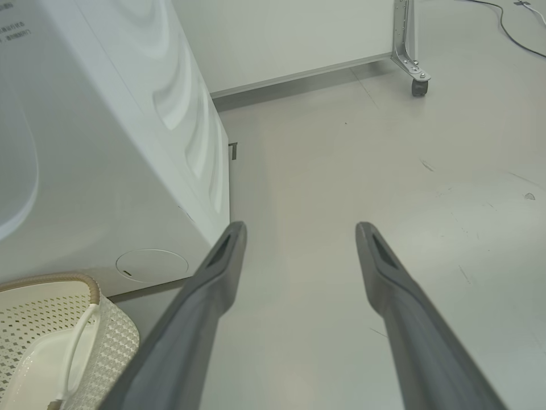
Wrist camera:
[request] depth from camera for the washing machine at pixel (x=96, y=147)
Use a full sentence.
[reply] The distance between the lens and the washing machine at pixel (x=96, y=147) is 31.3 cm.
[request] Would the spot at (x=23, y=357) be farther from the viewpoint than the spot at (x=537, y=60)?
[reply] No.
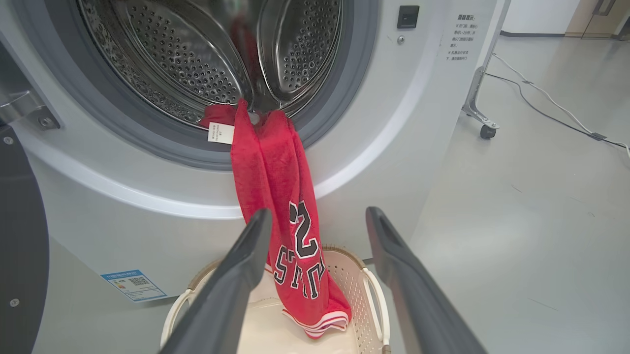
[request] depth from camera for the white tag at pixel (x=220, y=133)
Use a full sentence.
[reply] The distance between the lens and the white tag at pixel (x=220, y=133) is 30.2 cm.
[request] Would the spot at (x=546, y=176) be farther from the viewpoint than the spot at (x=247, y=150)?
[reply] Yes.
